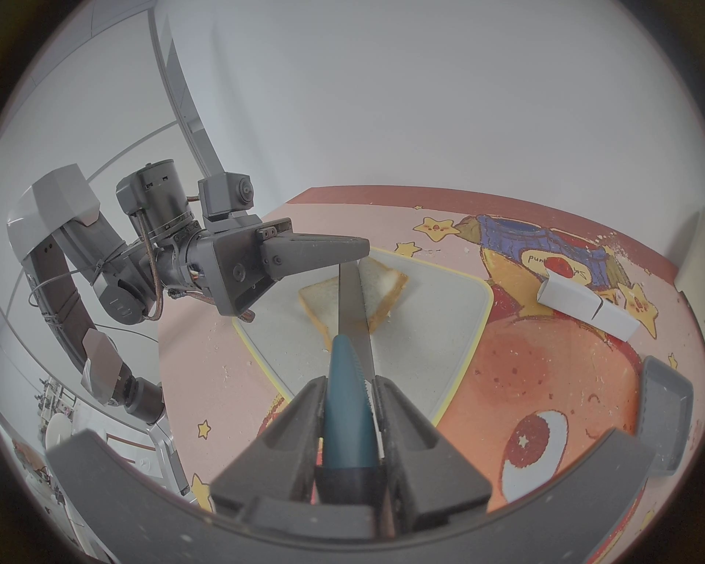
### For this image, determine the depth of the point at column 385, row 192. Roughly is fine.
Around 41 centimeters

### Guess how far the point at column 248, row 376 is from the lens. Roughly is fine.
Around 16 centimeters

### Estimate the camera's range to the point at column 230, row 429. Roughly is fine.
Around 13 centimeters

### Work out how far the point at column 267, row 170 is from the camera's viewpoint. Roughly is fine.
Around 71 centimeters

### the depth at the point at column 275, row 243? Roughly is fine.
Around 12 centimeters

### The point at column 202, row 389 is how far from the camera? Roughly is fine.
Around 16 centimeters

